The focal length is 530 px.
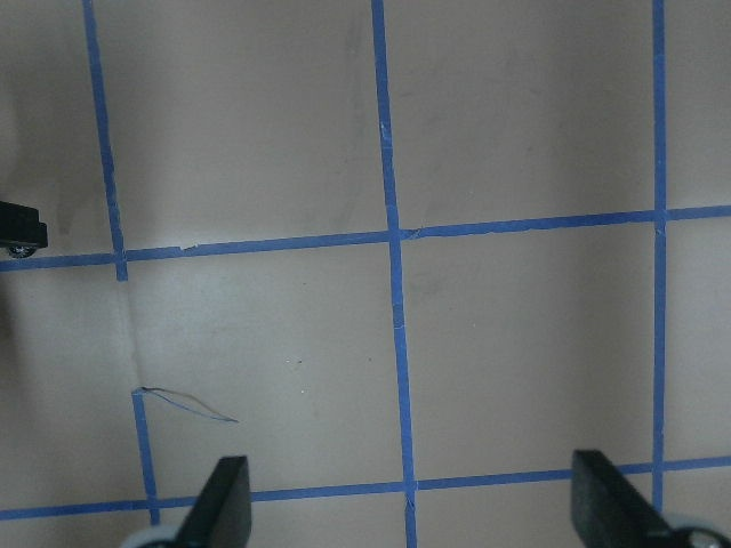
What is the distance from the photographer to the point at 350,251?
0.476 m

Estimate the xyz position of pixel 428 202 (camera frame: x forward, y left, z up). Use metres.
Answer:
(0.471, -0.054, 0.063)

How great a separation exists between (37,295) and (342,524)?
0.356 metres

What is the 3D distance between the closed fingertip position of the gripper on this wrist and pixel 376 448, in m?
0.360

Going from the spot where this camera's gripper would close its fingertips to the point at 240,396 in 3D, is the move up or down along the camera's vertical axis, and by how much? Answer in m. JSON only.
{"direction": "down", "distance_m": 0.057}

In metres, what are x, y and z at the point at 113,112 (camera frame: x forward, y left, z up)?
(0.456, 0.219, 0.139)

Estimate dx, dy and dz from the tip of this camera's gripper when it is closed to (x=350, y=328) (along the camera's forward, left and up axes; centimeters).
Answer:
(32.6, 2.8, 0.8)

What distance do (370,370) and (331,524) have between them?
160mm

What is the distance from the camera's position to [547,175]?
18.42 inches

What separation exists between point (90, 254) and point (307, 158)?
0.212 metres

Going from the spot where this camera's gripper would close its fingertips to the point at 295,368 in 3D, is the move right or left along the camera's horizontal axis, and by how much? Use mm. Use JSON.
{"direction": "left", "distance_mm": 79}

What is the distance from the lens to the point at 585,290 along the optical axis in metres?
0.483

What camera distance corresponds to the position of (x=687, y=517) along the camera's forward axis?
1.695 ft

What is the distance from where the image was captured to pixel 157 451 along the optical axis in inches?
19.75

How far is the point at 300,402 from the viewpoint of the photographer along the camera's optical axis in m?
0.496

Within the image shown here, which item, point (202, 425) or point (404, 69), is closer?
point (404, 69)

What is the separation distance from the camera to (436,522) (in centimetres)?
51.5

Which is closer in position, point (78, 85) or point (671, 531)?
point (671, 531)

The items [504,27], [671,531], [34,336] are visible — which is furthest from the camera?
[34,336]

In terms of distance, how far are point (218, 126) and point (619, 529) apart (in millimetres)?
430

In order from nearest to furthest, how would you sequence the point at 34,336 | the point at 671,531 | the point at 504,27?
the point at 671,531 < the point at 504,27 < the point at 34,336

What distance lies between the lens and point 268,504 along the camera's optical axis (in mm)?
511

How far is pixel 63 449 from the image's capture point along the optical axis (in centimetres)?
50.0

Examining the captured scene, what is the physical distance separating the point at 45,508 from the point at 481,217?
498 mm

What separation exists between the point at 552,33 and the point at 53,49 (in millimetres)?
424

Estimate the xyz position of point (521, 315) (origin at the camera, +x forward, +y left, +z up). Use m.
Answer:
(0.486, -0.140, -0.038)
